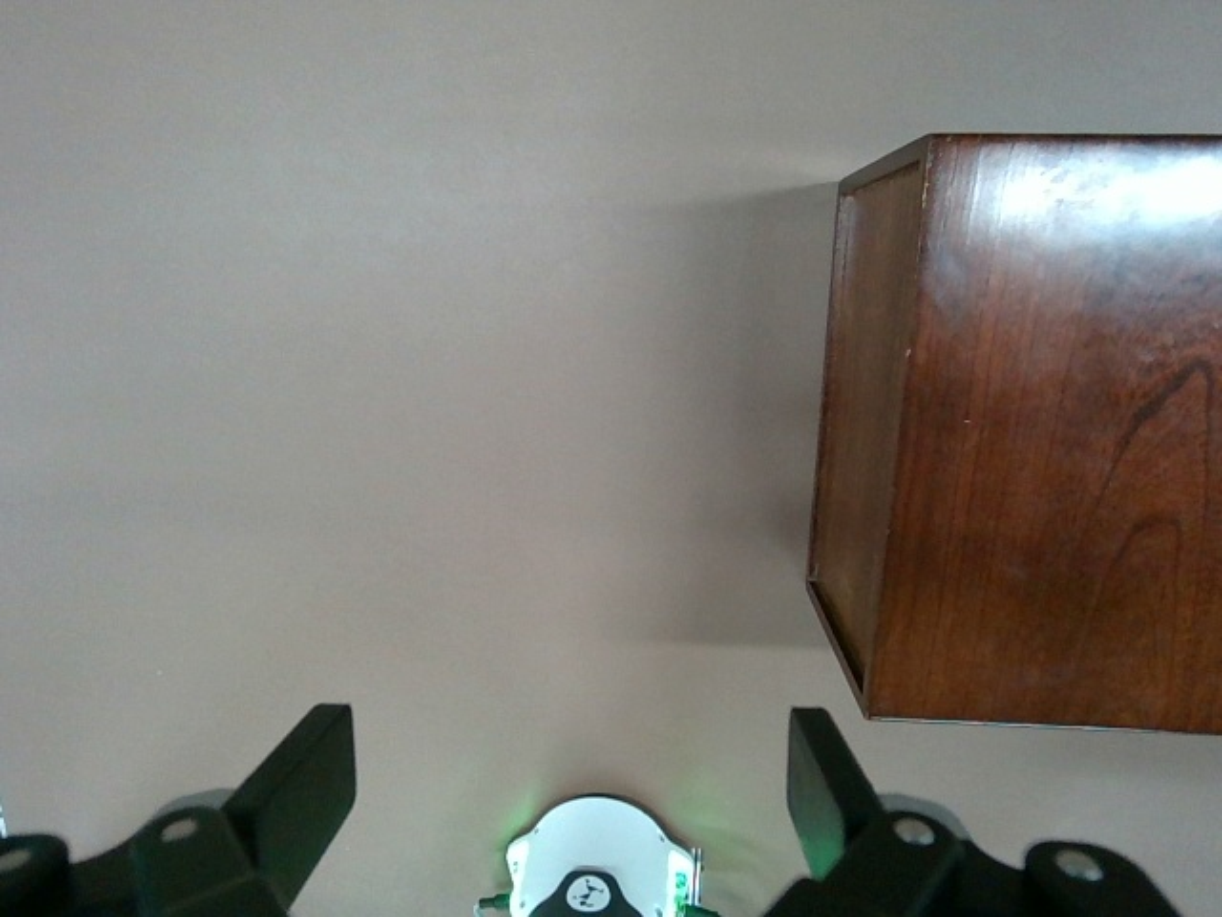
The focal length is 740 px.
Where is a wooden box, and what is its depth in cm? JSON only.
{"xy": [1016, 526], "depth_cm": 42.7}
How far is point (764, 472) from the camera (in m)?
0.643
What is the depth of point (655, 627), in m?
0.685
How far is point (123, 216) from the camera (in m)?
0.621
